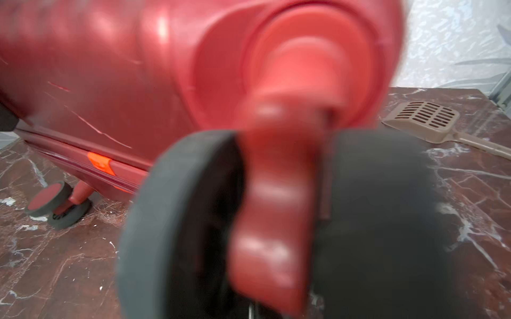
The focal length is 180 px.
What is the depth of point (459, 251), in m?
0.21
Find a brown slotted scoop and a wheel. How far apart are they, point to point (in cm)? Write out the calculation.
Brown slotted scoop: at (426, 120), depth: about 32.3 cm
Wheel: at (62, 221), depth: about 28.5 cm
Difference across the image: about 63.7 cm
Depth difference = 32.3 - 28.5 = 3.8 cm
Total distance = sqrt(difference across the image^2 + depth difference^2) = sqrt(63.7^2 + 3.8^2) = 63.8 cm
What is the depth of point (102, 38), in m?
0.08
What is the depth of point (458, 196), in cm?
25.0
